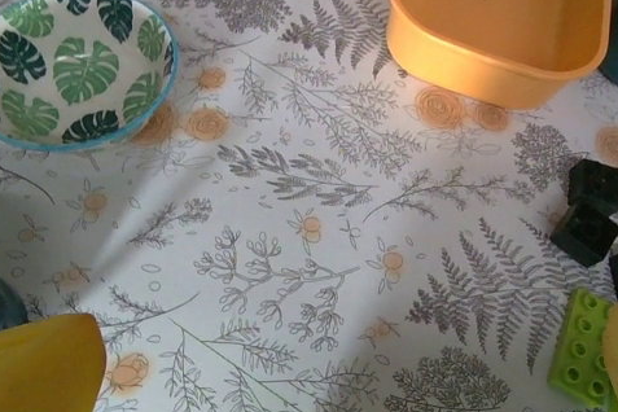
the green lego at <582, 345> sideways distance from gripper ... right 0.143 metres
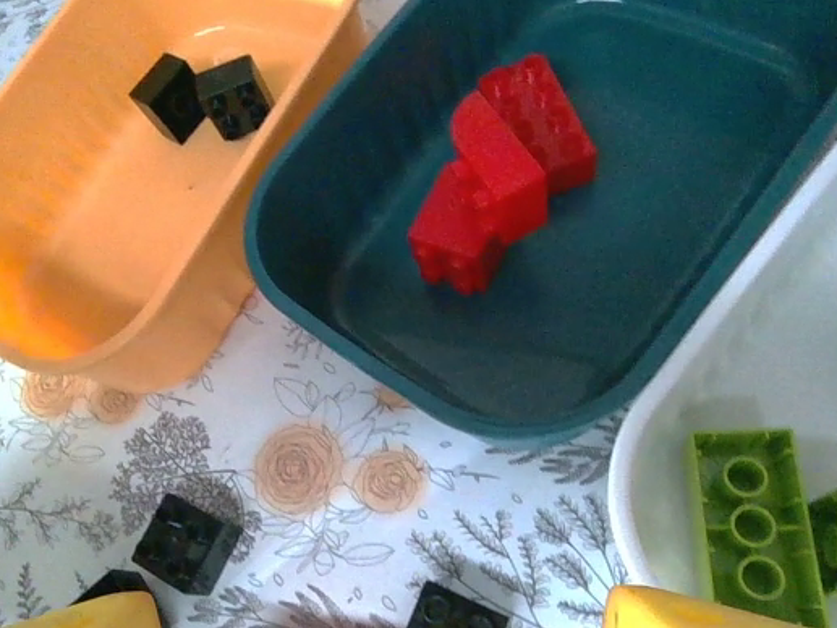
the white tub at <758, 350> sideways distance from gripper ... right 0.145 metres
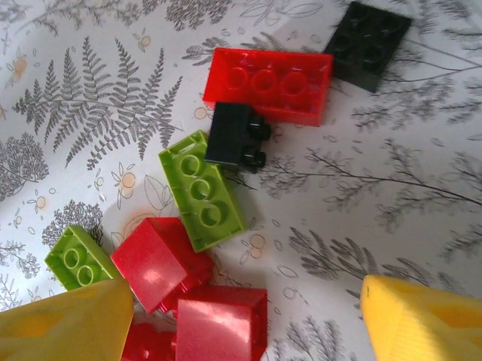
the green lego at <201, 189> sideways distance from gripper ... left 0.025 metres
